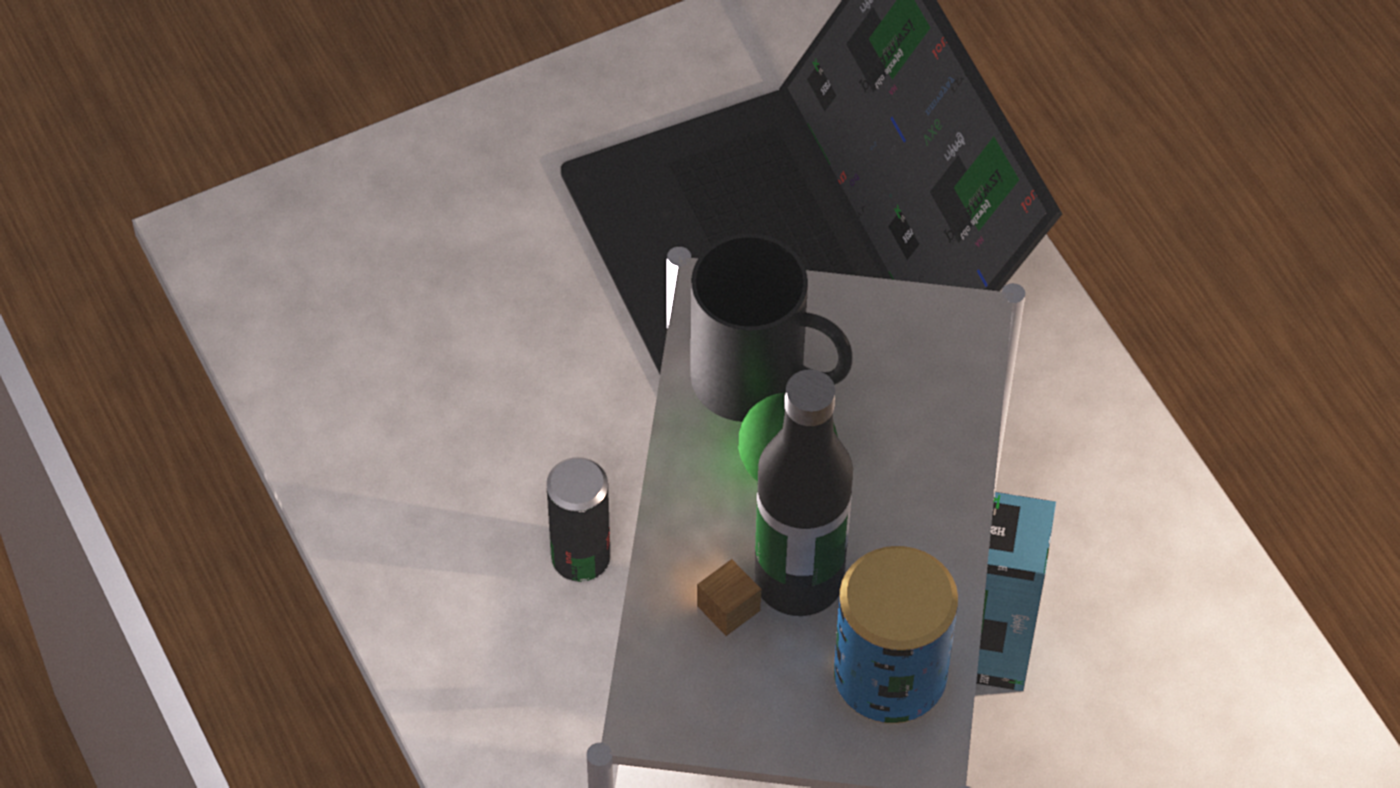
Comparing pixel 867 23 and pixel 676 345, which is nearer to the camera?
pixel 676 345

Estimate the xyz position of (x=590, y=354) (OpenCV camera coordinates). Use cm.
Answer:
(-10.1, -3.7, 314.1)

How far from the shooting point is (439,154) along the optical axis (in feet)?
10.705

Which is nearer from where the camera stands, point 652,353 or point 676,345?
point 676,345

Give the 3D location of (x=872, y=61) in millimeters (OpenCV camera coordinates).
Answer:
(161, -311, 3182)

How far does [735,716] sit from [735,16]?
129.1 cm

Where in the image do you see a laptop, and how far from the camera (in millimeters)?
(829, 170), 3235 millimeters

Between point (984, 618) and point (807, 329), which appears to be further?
point (984, 618)

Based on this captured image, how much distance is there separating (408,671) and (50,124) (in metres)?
1.556

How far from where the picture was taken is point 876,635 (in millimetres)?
2111

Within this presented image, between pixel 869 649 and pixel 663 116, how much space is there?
1.252m

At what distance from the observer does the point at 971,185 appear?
3.075 meters

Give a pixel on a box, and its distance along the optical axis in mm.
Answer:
(1013, 587), 2808 mm

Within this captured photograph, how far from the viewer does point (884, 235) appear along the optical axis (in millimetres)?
3172

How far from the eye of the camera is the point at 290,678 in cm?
387.3

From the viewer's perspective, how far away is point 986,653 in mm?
2911

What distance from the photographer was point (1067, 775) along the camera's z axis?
2.914 metres

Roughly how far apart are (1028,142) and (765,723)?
2.183 m

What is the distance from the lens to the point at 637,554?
7.438 feet
